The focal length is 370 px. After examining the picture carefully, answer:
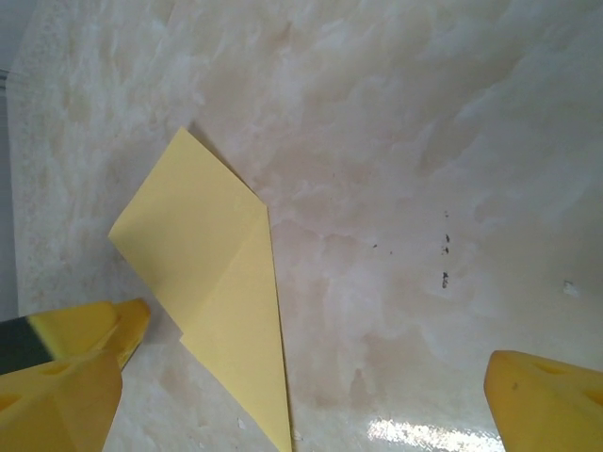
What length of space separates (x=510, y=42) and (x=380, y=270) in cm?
9.8

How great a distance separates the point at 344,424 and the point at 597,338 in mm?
112

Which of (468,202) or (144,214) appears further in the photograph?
(144,214)

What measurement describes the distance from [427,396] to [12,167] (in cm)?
82.6

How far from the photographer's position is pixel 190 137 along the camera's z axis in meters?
0.250

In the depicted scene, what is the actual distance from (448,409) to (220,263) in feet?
0.474

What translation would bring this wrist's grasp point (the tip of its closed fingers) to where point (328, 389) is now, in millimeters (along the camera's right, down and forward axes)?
(13, 43, 89)

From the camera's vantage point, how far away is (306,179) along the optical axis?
0.191 meters

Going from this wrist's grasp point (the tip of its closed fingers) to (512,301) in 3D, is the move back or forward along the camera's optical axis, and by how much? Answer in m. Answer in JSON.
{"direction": "forward", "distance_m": 0.034}

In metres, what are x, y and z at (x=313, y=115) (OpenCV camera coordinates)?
(0.006, -0.058, 0.188)

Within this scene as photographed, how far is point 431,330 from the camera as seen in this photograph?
14.7 cm

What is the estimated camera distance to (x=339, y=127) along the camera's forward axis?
0.177m

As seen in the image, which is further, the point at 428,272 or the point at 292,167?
the point at 292,167

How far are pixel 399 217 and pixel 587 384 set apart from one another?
0.093m

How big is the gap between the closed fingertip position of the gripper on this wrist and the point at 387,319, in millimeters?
76

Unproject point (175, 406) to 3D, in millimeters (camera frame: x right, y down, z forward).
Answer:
(-97, 136, 283)

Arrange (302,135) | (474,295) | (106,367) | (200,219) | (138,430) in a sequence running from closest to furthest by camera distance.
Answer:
(106,367)
(474,295)
(302,135)
(200,219)
(138,430)

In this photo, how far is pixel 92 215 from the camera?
0.402 meters

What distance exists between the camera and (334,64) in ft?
0.587

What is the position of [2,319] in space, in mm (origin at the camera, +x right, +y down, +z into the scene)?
(-552, 165, 676)

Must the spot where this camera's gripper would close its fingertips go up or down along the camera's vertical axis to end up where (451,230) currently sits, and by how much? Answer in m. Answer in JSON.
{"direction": "up", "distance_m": 0.035}

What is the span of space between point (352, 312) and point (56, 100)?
1.724 ft

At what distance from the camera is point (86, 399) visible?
0.263 ft

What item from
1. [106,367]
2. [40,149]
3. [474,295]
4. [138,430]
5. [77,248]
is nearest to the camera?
[106,367]

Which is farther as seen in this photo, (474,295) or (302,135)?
(302,135)

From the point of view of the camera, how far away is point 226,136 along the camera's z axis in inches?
9.34

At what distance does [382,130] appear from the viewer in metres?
0.162
